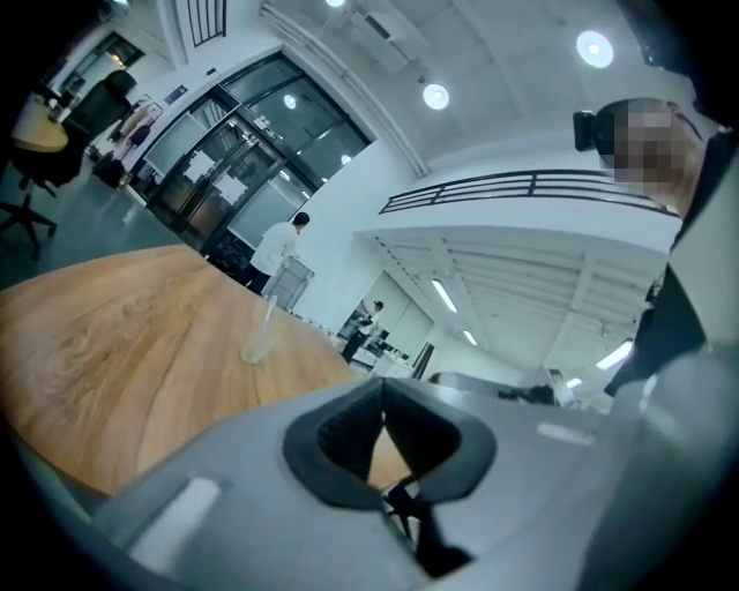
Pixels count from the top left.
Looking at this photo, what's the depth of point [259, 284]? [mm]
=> About 1595mm.
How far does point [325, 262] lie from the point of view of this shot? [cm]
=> 293.9cm, roughly.
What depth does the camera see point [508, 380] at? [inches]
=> It's roughly 140.9in from the lens.
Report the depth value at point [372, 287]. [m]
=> That's 3.845m.
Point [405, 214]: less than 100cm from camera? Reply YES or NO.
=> NO.
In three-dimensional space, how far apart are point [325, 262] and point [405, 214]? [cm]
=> Looks like 156.2cm.
